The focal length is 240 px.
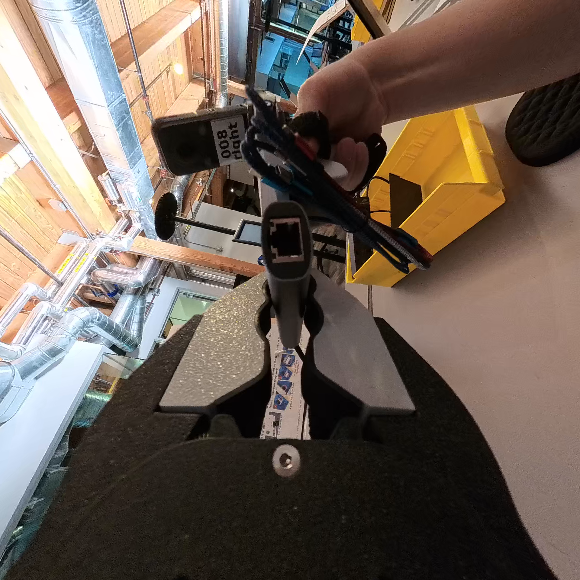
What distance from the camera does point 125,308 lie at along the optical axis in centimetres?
329.2

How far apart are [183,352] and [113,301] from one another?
14.035 feet

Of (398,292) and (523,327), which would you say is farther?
(398,292)

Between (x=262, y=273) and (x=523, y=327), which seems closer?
(x=262, y=273)

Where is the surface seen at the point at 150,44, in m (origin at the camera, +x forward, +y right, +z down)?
(3.232, -1.856, -3.264)

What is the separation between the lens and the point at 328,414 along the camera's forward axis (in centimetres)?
7.1

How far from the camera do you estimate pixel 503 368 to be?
27.7 centimetres

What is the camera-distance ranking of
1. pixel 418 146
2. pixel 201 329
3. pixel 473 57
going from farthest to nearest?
pixel 418 146
pixel 473 57
pixel 201 329

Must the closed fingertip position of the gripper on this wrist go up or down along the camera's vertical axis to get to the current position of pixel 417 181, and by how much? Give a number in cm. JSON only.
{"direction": "up", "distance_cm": 22.0}

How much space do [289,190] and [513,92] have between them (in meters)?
0.238

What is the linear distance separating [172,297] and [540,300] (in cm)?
461.2

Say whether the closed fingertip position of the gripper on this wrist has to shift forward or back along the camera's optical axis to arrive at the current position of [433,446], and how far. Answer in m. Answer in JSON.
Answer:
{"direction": "back", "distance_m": 0.088}

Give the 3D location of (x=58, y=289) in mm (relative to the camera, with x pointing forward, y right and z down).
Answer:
(2571, -2443, -5)

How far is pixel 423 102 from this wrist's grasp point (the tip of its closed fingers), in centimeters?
20.4

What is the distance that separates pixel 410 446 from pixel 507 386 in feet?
1.016

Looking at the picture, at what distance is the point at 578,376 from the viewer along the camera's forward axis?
21.5cm

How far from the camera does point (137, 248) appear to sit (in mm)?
3108

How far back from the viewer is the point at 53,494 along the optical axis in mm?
2793

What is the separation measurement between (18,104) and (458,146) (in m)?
2.807

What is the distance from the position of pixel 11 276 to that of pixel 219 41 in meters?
5.189

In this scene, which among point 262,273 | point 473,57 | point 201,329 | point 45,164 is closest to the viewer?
point 201,329

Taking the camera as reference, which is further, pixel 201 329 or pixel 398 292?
pixel 398 292

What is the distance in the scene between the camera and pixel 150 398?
0.064m

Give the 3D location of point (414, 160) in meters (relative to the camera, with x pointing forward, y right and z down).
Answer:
(0.479, 0.246, -0.254)

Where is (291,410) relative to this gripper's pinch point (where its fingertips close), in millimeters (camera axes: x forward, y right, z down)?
(338, 5, 248)

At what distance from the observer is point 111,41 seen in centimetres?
296.6

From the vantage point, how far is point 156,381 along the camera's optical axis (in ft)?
0.225
